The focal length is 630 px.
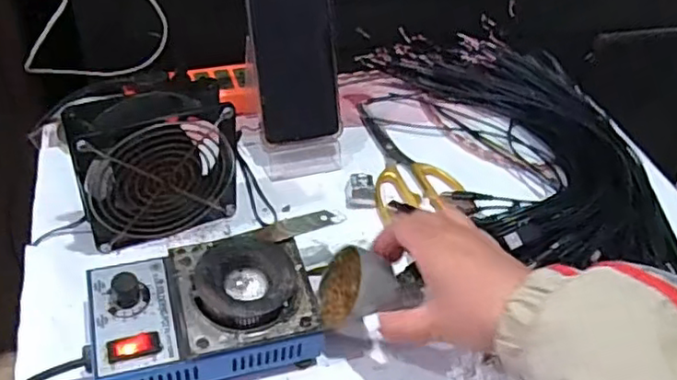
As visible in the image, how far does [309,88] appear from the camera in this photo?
58.3 centimetres

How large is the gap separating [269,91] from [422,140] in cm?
17.0

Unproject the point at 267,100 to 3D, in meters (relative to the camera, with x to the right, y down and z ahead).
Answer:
(-0.065, -0.082, 0.573)

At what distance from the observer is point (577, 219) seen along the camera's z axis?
0.520m

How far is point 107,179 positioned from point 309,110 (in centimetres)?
20.3

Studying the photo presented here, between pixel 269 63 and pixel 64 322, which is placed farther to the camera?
pixel 269 63

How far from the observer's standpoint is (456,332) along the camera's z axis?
381 mm

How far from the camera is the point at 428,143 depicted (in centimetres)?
64.5

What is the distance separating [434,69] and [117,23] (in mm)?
336

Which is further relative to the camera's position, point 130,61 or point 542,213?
point 130,61

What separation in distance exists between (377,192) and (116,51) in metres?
0.290

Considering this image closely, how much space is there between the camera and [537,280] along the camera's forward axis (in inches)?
14.04

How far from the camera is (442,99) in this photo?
2.258 ft

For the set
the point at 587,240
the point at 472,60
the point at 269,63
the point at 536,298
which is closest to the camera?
the point at 536,298

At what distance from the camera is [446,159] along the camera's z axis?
63.3 cm

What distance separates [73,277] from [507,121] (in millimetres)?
448

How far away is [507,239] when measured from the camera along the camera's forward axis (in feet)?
1.590

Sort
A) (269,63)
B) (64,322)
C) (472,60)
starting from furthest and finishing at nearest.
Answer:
(472,60)
(269,63)
(64,322)

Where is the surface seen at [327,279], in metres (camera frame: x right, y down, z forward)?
(-0.009, 0.068, 0.477)

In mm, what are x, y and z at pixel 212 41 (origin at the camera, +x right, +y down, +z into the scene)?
(-122, -143, 604)

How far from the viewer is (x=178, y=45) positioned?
0.583 meters

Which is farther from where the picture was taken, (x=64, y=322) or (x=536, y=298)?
(x=64, y=322)

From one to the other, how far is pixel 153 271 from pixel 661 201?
18.17 inches
